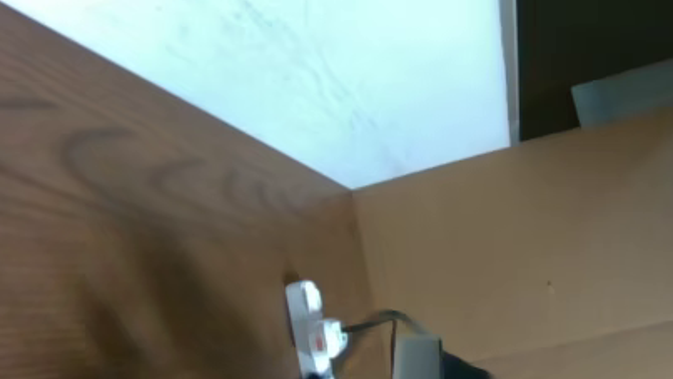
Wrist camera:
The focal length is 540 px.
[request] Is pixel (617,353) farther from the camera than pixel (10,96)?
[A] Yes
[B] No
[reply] A
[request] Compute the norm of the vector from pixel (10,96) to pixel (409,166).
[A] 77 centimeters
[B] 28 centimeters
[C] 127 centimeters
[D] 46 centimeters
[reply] A
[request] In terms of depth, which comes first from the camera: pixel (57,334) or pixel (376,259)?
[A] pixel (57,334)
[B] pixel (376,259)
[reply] A
